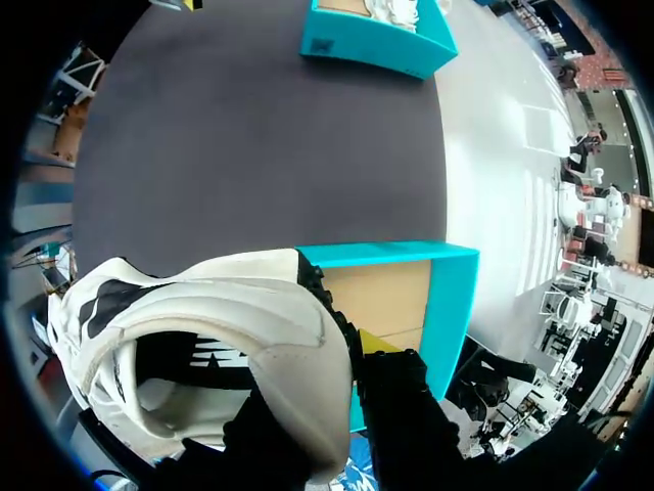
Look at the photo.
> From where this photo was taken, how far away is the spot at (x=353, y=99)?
From where the picture was taken, the spot at (x=353, y=99) is about 0.35 m away.
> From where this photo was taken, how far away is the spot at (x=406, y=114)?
From where the picture was taken, the spot at (x=406, y=114) is about 0.38 m away.
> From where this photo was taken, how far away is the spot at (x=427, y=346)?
From where the picture was taken, the spot at (x=427, y=346) is about 0.46 m away.
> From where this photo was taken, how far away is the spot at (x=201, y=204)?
From where the picture was taken, the spot at (x=201, y=204) is about 0.32 m away.
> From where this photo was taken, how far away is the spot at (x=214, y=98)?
From where the picture was taken, the spot at (x=214, y=98) is about 0.28 m away.
